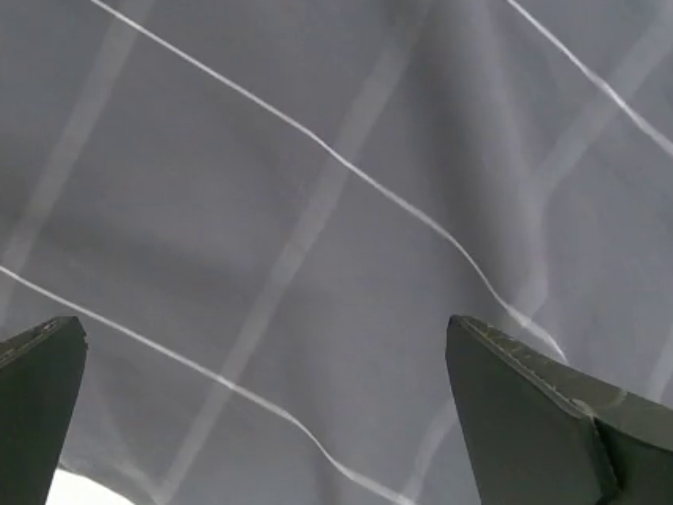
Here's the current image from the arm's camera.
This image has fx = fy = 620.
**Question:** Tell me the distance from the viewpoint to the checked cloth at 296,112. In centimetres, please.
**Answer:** Depth: 22.2 cm.

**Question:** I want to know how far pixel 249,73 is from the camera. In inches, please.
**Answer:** 8.5 in or so.

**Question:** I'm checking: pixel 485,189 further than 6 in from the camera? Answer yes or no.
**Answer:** yes

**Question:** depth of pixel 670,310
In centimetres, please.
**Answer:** Its depth is about 27.0 cm.

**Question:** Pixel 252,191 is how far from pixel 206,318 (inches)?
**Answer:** Roughly 2.0 in in a straight line.

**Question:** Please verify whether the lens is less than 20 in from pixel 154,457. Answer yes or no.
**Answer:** yes

